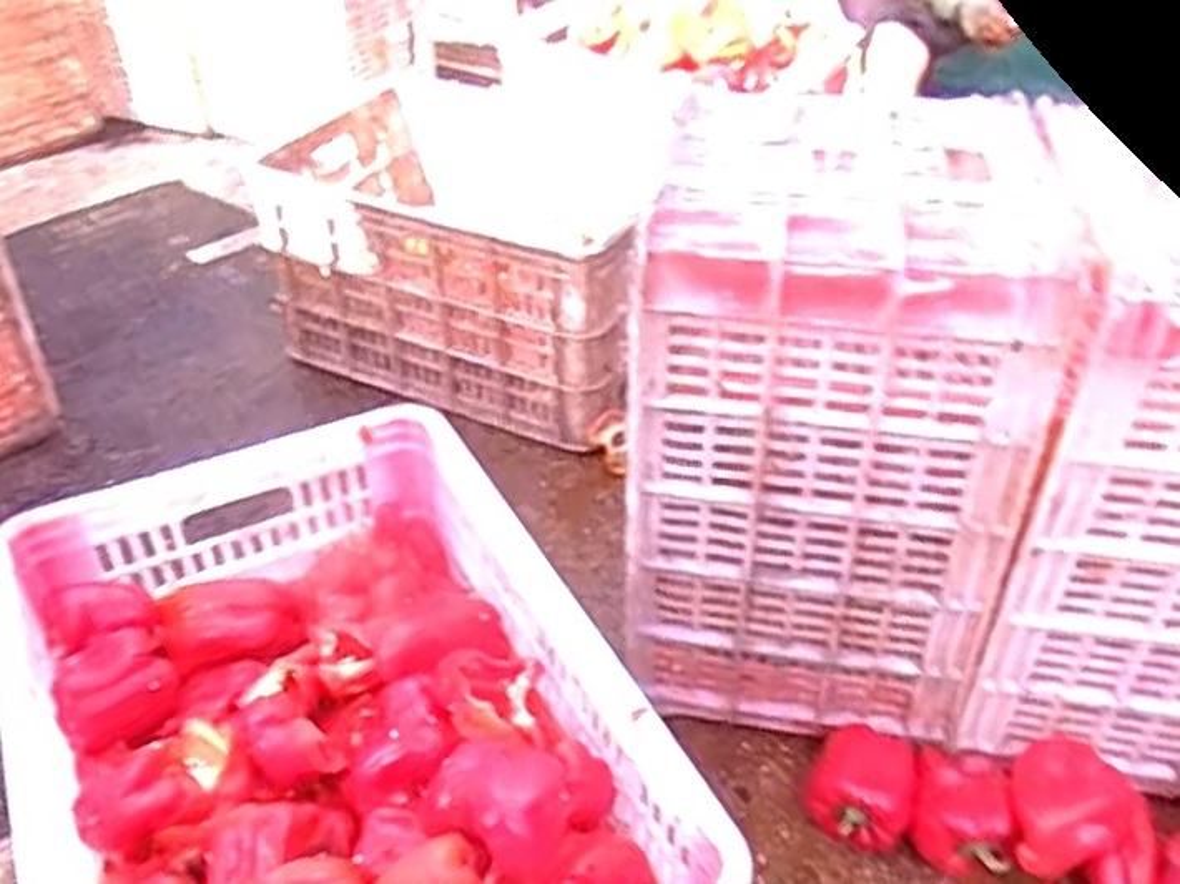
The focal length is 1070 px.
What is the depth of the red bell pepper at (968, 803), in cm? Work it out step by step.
Edge pixels: (961, 755), (961, 876)
Physical size ≈ 10.2 cm
Size in pixels = 876 − 755 = 121 px
Distance = focal length × physical size ÷ size in pixels = 1070 × 10.2 ÷ 121 = 90.2 cm
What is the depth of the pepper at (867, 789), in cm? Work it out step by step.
Edge pixels: (860, 725), (860, 849)
Physical size ≈ 10.7 cm
Size in pixels = 849 − 725 = 124 px
Distance = focal length × physical size ÷ size in pixels = 1070 × 10.7 ÷ 124 = 92.3 cm
